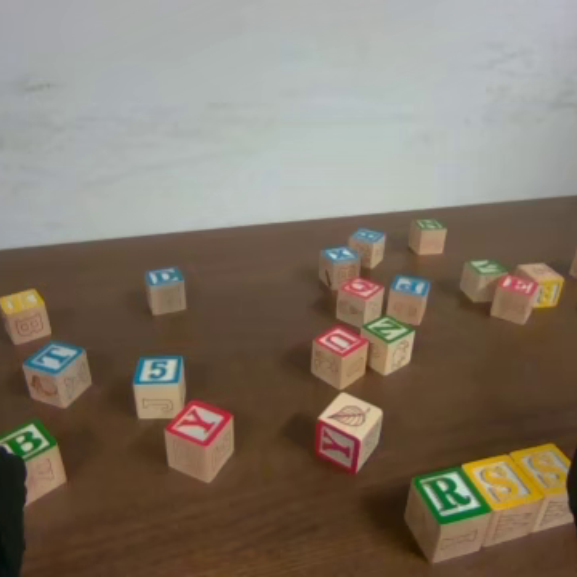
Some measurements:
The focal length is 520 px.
Q: How wide is the blue-lettered cube at <157, 383>, for grasping purposes, in meters? Leave out the unit.
A: 0.033
Q: Which one is closer to the lens, the blue-lettered cube at <157, 383> or the yellow-faced cube at <542, 462>, in this image?
A: yellow-faced cube
